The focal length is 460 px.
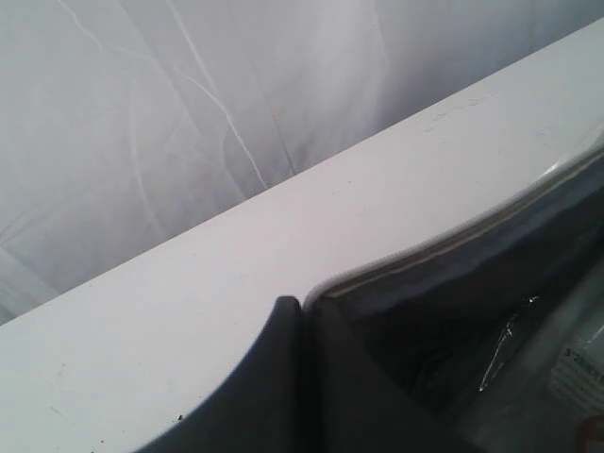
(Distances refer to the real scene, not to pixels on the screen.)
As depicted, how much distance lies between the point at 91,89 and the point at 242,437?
1.793 ft

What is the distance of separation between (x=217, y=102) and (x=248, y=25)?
4.16 inches

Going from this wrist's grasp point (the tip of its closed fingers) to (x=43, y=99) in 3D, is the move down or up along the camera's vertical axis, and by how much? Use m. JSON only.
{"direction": "up", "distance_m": 0.147}

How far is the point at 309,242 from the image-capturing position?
53.0cm

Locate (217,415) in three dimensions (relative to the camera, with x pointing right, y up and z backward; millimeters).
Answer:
(-12, -31, -68)

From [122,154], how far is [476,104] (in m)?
0.473

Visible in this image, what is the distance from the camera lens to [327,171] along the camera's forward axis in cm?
62.4

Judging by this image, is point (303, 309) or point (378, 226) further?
point (378, 226)

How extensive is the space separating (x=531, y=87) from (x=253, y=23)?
0.377m

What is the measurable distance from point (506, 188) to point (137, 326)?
426 mm

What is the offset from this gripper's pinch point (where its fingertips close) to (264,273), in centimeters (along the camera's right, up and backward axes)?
(-4.1, -4.3, -39.3)

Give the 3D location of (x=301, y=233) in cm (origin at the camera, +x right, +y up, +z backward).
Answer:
(0.1, -3.3, -54.5)

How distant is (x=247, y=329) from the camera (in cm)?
45.9

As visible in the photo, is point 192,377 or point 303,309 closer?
point 303,309

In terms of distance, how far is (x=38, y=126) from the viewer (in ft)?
1.724

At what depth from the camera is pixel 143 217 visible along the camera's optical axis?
654 millimetres

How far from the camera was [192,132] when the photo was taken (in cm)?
62.0

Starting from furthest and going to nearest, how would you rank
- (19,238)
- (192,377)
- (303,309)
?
(19,238)
(192,377)
(303,309)

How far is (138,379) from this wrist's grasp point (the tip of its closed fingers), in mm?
396

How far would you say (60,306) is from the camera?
580 mm

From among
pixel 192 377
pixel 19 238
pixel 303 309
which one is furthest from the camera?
pixel 19 238

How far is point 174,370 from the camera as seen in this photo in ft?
1.476

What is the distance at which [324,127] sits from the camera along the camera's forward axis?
2.325ft

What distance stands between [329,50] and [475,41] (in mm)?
223

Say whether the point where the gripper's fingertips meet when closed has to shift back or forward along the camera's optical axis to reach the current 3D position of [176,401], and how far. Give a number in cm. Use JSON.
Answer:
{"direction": "forward", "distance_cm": 30.4}

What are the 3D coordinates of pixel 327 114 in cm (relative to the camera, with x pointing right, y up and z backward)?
(4.0, 13.6, -69.6)
